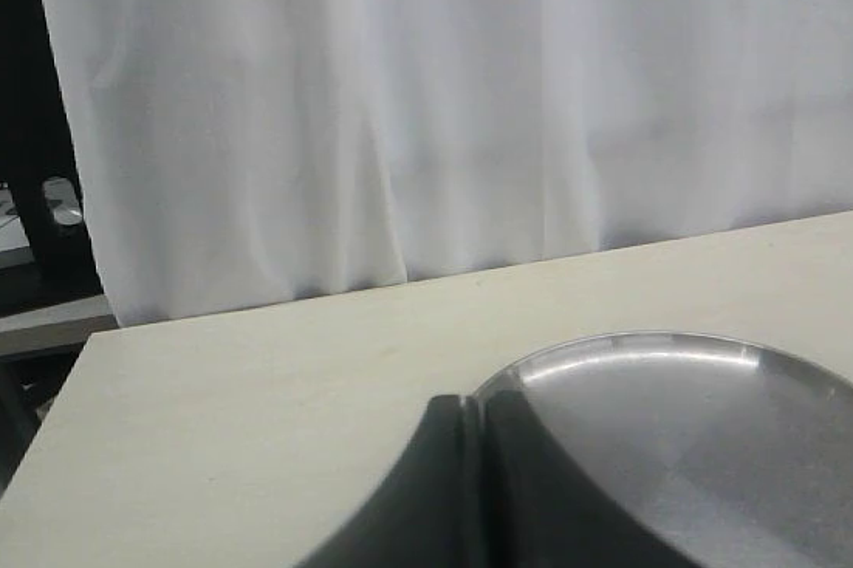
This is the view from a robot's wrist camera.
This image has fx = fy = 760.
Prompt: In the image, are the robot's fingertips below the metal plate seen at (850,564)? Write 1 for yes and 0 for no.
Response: 0

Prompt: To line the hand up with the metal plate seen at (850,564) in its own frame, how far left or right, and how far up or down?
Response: 16.9 centimeters right / 17.2 centimeters down

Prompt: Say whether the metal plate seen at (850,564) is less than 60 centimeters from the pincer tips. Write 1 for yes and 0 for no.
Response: 1

